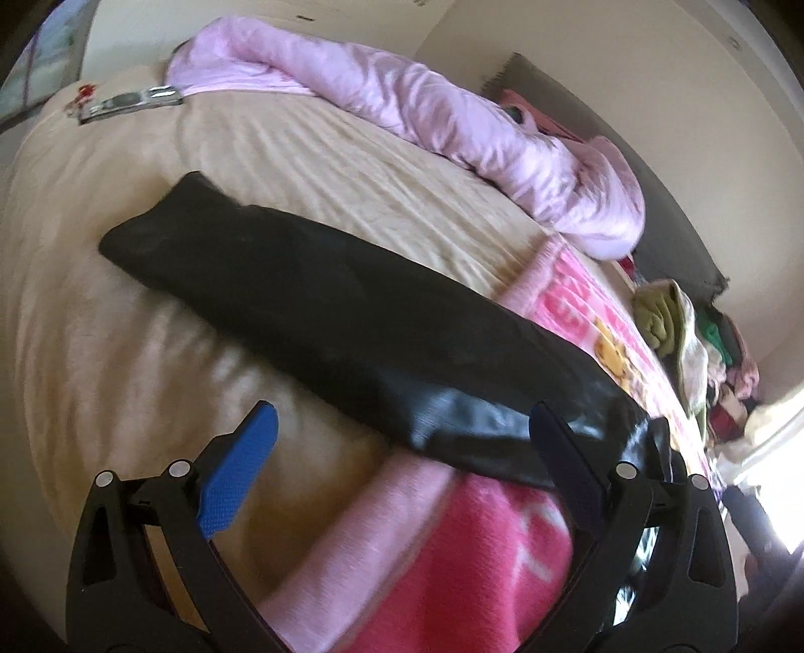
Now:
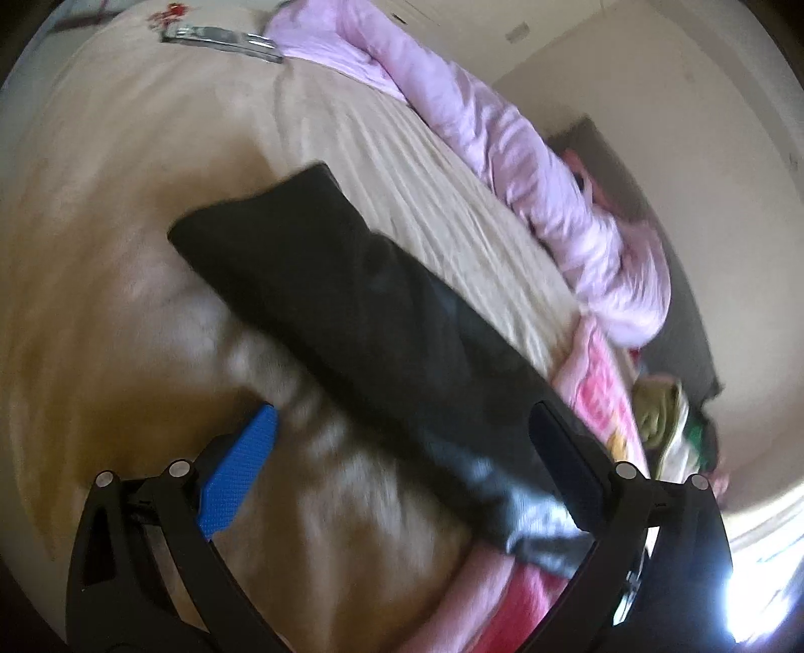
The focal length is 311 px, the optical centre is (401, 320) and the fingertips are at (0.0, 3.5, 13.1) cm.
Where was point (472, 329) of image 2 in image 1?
[367, 259]
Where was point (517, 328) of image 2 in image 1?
[443, 255]
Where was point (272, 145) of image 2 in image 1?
[175, 171]
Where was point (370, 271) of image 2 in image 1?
[237, 234]
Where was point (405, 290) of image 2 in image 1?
[272, 240]
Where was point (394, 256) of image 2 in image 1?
[263, 218]
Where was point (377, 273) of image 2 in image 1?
[244, 234]
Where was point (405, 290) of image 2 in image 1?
[273, 241]
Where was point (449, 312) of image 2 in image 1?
[334, 249]
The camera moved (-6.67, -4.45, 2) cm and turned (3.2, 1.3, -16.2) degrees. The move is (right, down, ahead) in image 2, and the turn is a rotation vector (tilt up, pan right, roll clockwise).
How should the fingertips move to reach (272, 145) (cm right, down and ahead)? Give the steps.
Match in image 1: (175, 171)
Lens distortion: too large to triangulate
Estimated depth ~ 17.2 cm
Right of the camera ~ -8.7 cm
Down from the camera ~ -11.8 cm
From the fingertips = (right, down, depth) - fingertips = (-8.7, -11.8, 17.2) - (0.0, 3.5, 13.1) = (-8.7, -15.3, 4.1) cm
Between the fingers? no
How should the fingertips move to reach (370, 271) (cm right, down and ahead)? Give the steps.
Match in image 1: (237, 234)
Lens distortion: too large to triangulate
Estimated depth ~ 14.0 cm
Right of the camera = (x - centre x) * depth / focal length = (370 - 401) * 14.0 / 311 = -1.4 cm
Down from the camera = (y - centre y) * depth / focal length = (271 - 320) * 14.0 / 311 = -2.2 cm
From the fingertips = (right, down, depth) - fingertips = (-1.4, -2.2, 14.0) - (0.0, 3.5, 13.1) = (-1.4, -5.7, 0.9) cm
Between the fingers? no
